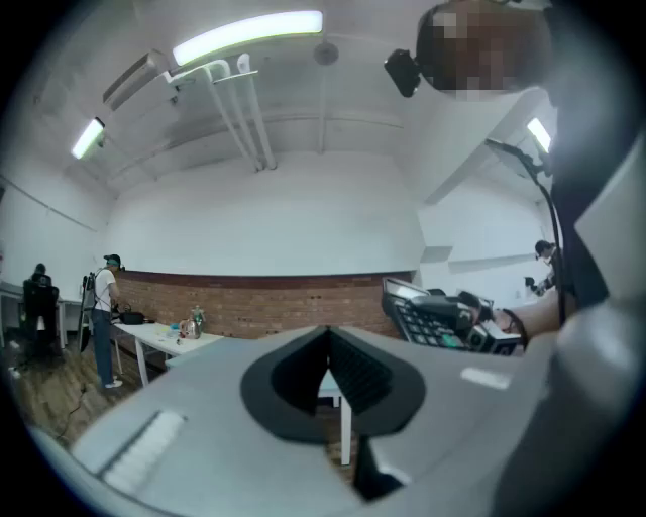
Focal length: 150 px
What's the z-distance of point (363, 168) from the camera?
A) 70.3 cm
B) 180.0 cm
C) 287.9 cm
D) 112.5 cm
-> B
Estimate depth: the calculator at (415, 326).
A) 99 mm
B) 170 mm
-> B
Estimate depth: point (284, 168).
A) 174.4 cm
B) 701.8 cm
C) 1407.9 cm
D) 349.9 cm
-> A
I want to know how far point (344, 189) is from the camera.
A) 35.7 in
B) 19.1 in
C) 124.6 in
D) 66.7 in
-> D
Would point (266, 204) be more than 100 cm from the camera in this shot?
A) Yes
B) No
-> A
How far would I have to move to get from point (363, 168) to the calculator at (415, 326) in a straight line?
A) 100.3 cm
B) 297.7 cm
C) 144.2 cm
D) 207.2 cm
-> D
